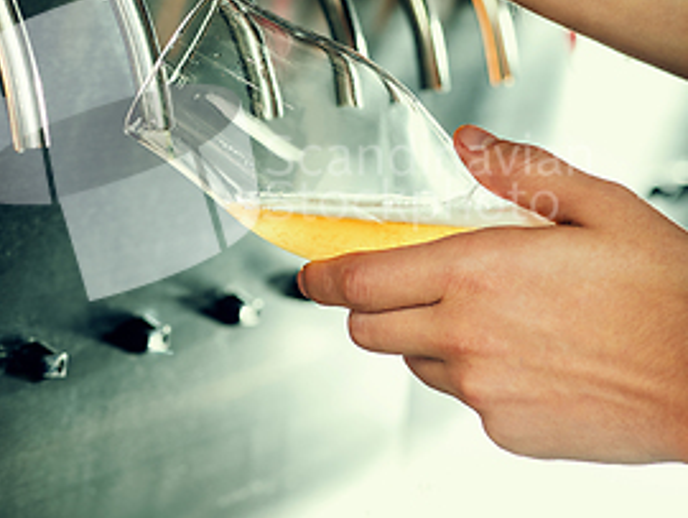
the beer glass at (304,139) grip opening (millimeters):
78
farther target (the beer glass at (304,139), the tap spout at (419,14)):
tap spout
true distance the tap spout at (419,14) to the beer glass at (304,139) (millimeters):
347
